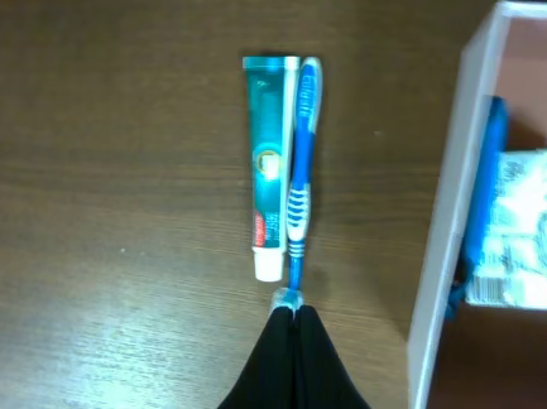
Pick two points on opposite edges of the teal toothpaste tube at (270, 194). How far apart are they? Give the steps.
True span ≈ 14.6 cm
Edge pixels: (270, 57), (270, 280)
Apparent span = 280 - 57 = 223 px
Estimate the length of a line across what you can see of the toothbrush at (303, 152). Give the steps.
True span ≈ 15.4 cm
Edge pixels: (290, 288), (313, 57)
Apparent span = √((313 - 290)² + (288 - 57)²) = 232 px
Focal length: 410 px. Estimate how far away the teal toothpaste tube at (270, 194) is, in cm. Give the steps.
Depth = focal length · true span / apparent span = 410 · 14.6 / 223 = 26.8 cm
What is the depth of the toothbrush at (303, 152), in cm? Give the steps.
Depth = focal length · true span / apparent span = 410 · 15.4 / 232 = 27.2 cm
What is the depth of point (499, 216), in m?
0.218
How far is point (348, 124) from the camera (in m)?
0.266
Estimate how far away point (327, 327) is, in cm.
28.3
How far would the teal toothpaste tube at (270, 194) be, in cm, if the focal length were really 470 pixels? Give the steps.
Depth = focal length · true span / apparent span = 470 · 14.6 / 223 = 30.8 cm
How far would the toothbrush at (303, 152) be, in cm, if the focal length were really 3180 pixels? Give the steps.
Depth = focal length · true span / apparent span = 3180 · 15.4 / 232 = 211.1 cm
